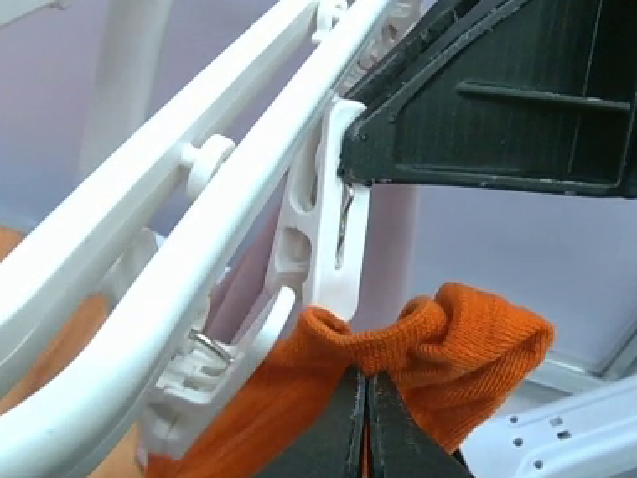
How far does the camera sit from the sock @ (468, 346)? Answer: 131 mm
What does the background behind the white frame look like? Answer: A plain, pale lilac-grey surface
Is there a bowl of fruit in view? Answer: No, there is no bowl of fruit in view.
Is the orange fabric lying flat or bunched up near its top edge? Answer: It is bunched up near its top edge.
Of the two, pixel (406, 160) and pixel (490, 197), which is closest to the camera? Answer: pixel (406, 160)
